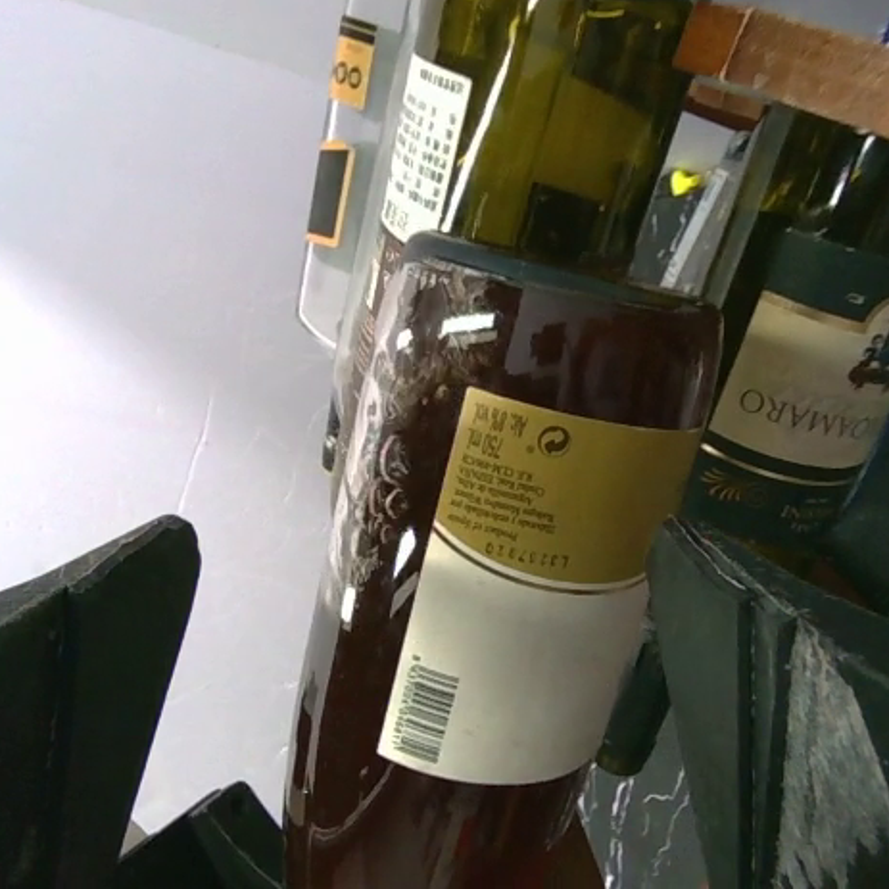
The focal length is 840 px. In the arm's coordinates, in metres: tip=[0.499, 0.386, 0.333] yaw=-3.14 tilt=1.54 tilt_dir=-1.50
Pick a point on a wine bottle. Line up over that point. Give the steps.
Wine bottle: pixel (525, 423)
Where the gripper would land: (424, 535)
Gap right in the picture ≈ 0.025 m
Gap up in the picture ≈ 0.011 m
Picture right, in the arm's axes = (cos(yaw), sin(yaw)) = (cos(-3.14), sin(-3.14)) = (-1.000, -0.002)
Picture up, in the arm's axes = (-sin(yaw), cos(yaw)) = (0.002, -1.000)
Move = gap right × picture right + gap up × picture up = 0.025 × (-1.000, -0.002) + 0.011 × (0.002, -1.000) = (-0.025, -0.011) m
Goal = tip + move = (0.499, 0.386) + (-0.025, -0.011) = (0.474, 0.375) m
Length of the move = √((-0.025)² + (-0.011)²) = 0.027 m
Lined up before the move (within 0.02 m)? 0.027 ≥ 0.02, so no
